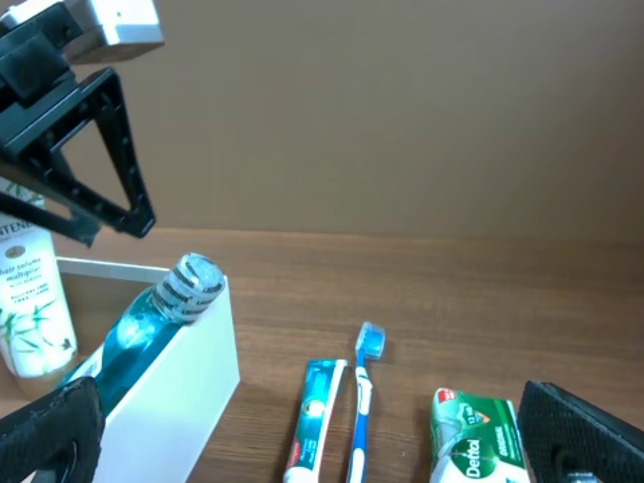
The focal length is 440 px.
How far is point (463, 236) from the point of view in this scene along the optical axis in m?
0.620

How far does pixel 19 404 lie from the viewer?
1.127ft

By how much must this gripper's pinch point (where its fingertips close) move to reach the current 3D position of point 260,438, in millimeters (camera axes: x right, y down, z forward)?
(-44, 108, 219)

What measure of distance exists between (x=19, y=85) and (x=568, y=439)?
0.201 meters

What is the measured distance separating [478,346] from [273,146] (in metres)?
0.360

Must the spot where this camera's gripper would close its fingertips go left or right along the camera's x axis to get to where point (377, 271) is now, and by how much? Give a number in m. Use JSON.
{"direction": "right", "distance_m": 0.068}

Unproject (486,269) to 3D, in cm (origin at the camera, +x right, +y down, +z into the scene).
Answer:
(20.3, 3.4, 53.8)

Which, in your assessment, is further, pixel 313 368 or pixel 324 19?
pixel 324 19

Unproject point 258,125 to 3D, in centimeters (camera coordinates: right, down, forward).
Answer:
(-8.4, -15.4, 57.6)

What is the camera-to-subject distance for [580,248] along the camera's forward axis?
1.916 feet

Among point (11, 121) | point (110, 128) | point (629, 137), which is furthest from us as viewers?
point (629, 137)

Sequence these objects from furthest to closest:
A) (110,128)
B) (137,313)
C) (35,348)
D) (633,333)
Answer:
(633,333)
(35,348)
(137,313)
(110,128)

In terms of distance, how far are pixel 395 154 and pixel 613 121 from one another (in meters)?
0.267

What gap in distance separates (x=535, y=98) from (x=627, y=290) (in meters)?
0.247

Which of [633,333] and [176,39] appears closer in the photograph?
[633,333]

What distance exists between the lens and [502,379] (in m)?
0.366

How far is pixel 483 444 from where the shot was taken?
10.59 inches

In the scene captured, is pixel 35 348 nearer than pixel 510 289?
Yes

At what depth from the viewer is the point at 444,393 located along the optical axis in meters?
0.313

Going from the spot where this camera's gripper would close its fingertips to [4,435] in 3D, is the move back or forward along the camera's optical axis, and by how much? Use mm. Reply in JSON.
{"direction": "back", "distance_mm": 29}

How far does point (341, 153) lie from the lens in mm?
582

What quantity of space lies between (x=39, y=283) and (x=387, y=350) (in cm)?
28.9

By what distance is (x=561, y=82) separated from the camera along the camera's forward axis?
0.514 metres

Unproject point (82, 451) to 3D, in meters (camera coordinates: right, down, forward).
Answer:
(-0.048, 0.042, 0.086)

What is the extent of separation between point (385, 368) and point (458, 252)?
0.252 m

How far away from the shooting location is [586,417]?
0.074m

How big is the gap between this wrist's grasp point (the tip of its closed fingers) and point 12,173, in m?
0.157
